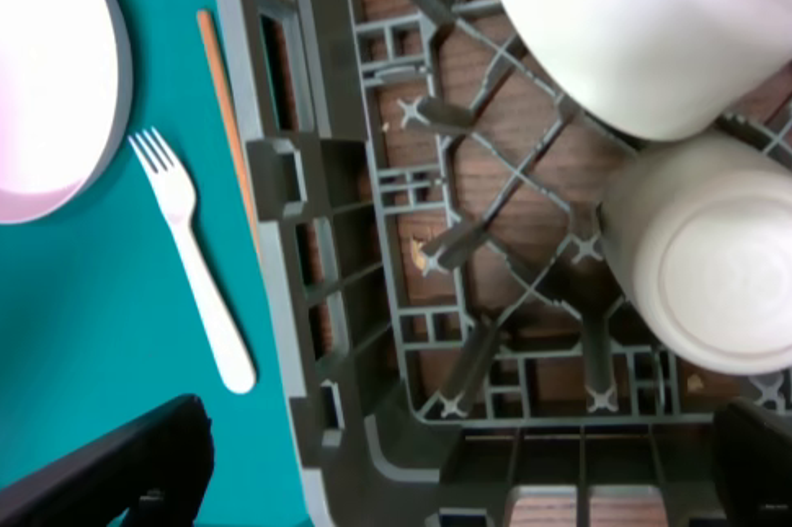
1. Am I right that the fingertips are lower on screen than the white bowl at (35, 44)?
yes
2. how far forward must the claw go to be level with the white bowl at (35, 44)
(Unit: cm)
approximately 25.5cm
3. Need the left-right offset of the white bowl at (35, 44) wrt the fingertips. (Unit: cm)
25.4cm left
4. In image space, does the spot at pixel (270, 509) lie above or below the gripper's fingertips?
below
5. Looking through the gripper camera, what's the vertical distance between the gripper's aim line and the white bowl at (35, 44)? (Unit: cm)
4.3cm up
